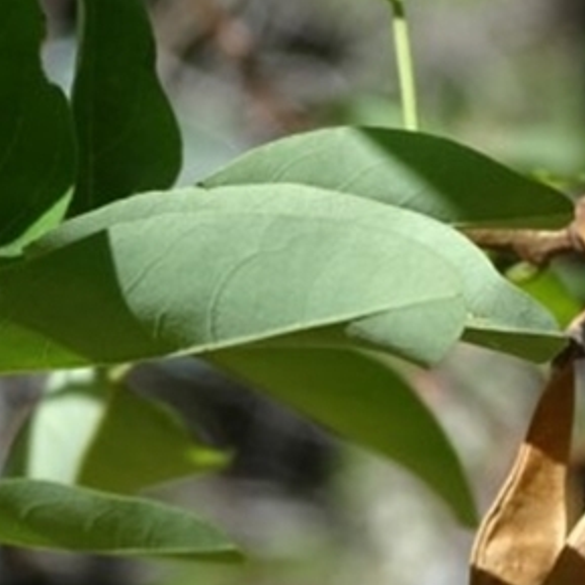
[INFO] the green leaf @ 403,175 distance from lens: 49.5 cm
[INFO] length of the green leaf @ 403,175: 4.7 cm
